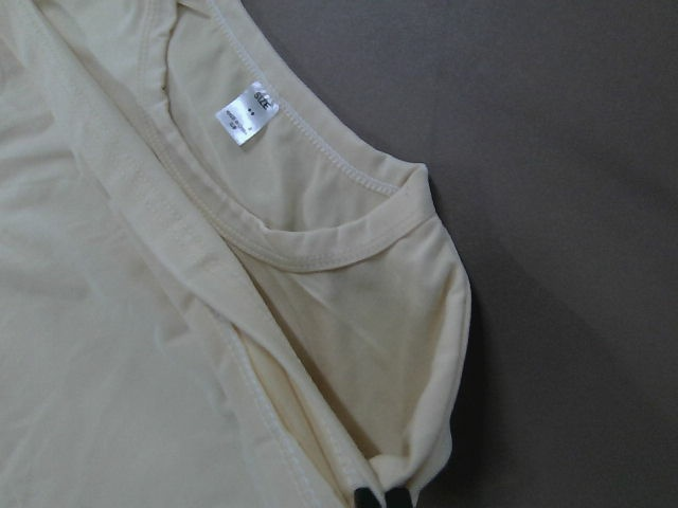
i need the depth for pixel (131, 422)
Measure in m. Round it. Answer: 0.24 m
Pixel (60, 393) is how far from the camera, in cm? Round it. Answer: 26 cm
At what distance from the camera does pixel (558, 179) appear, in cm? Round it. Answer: 18 cm
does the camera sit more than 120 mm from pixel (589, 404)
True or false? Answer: true
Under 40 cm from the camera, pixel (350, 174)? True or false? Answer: true
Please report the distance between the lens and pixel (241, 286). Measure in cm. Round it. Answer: 21 cm
